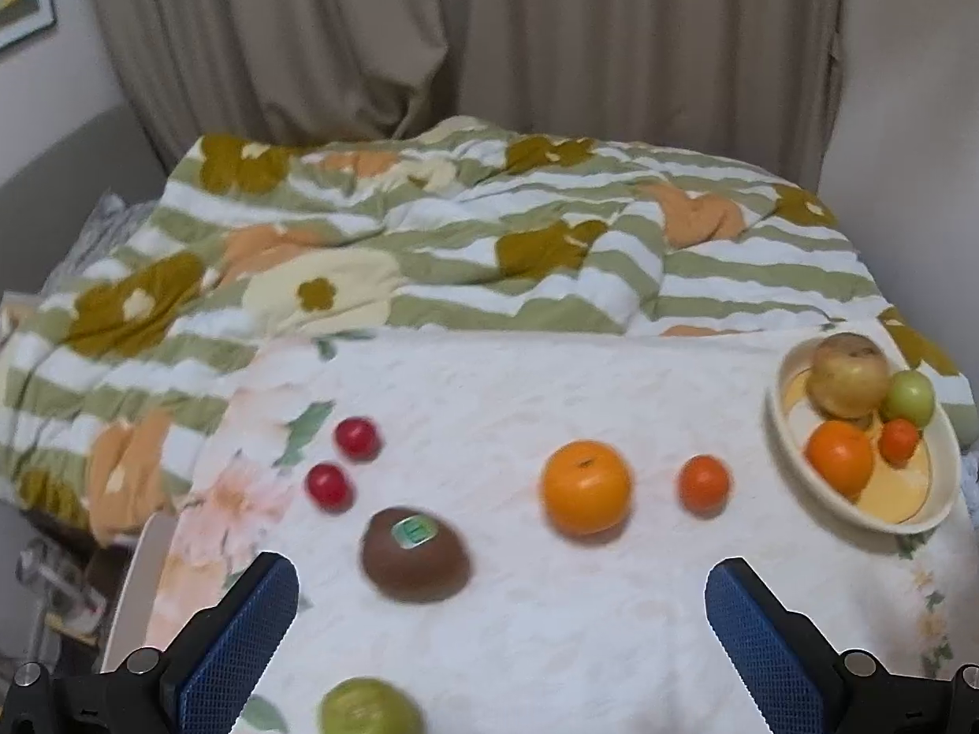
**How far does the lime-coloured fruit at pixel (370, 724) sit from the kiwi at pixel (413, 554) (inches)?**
~3.9 inches

